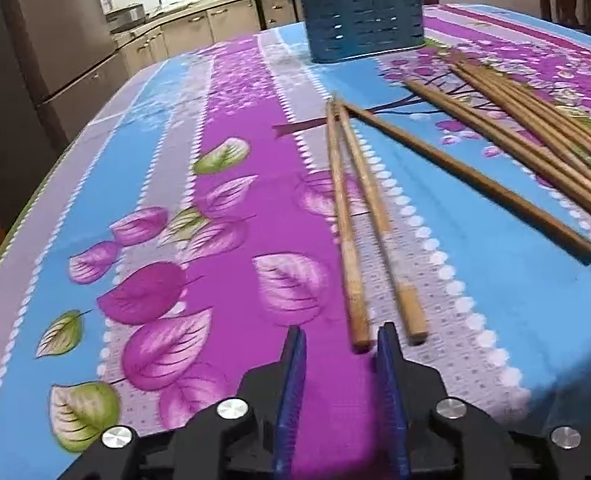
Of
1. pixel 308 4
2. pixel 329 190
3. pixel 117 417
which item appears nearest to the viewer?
pixel 117 417

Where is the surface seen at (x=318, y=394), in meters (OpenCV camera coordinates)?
(0.007, 0.052, 0.123)

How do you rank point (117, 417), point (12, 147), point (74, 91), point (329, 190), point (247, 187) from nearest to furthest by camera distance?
point (117, 417) → point (329, 190) → point (247, 187) → point (12, 147) → point (74, 91)

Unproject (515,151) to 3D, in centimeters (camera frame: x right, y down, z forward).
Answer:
(12.9, -5.3, 19.8)

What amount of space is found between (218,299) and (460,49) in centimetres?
40.6

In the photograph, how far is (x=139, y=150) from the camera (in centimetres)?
33.1

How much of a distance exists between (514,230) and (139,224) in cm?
21.2

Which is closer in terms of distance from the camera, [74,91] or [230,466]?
[230,466]

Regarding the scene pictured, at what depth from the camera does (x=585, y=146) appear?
187 millimetres

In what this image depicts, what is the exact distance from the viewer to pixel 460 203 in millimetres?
180

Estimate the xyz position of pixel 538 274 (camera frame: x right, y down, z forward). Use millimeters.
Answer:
(99, 15, 136)

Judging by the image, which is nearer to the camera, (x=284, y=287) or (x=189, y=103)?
(x=284, y=287)

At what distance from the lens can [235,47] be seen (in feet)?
2.056

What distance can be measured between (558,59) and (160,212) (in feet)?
1.449

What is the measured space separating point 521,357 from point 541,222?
7.5 centimetres

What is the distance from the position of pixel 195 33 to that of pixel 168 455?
10.714 feet

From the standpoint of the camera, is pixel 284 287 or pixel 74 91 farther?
pixel 74 91

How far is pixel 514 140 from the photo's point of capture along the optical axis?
0.208 metres

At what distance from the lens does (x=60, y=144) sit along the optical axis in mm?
780

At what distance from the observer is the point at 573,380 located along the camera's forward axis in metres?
0.100

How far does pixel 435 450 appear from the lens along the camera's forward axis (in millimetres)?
64

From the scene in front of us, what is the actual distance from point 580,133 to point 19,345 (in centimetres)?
37.0

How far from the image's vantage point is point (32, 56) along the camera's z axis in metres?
0.643
